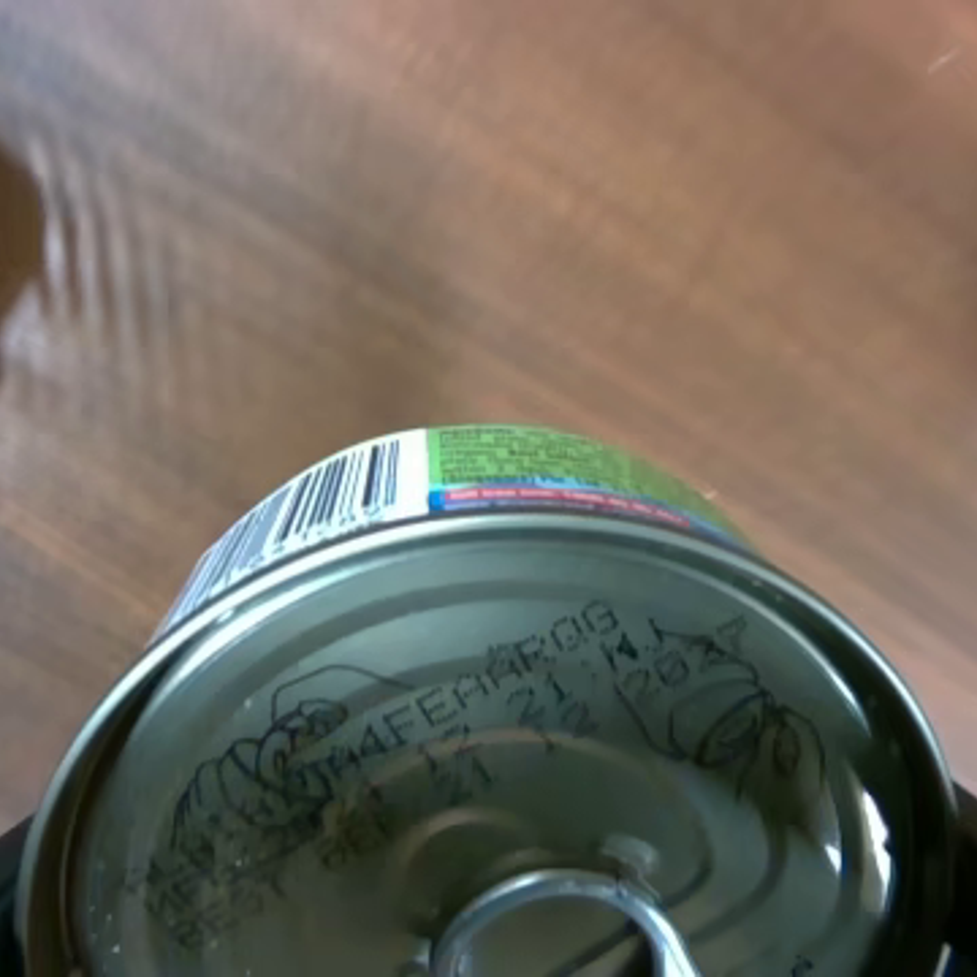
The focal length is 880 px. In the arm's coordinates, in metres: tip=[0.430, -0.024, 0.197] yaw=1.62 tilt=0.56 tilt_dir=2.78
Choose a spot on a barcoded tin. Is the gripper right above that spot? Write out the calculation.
Barcoded tin: at (495, 742)
Going straight down, the gripper lands at: (508, 801)
Error right in the picture ≈ -0.006 m
Error up in the picture ≈ 0.011 m
Picture right, in the arm's axes = (cos(yaw), sin(yaw)) = (cos(1.62), sin(1.62)) = (-0.049, 0.999)
Picture up, in the arm's axes = (-sin(yaw), cos(yaw)) = (-0.999, -0.049)
Move = error right * picture right + error up * picture up = -0.006 * (-0.049, 0.999) + 0.011 * (-0.999, -0.049) = (-0.011, -0.007) m
Goal = tip + move = (0.430, -0.024) + (-0.011, -0.007) = (0.419, -0.031) m
Length of the move = sqrt((-0.011)^2 + (-0.007)^2) = 0.013 m
Lined up (within 0.02 m)? 0.013 < 0.02, so yes
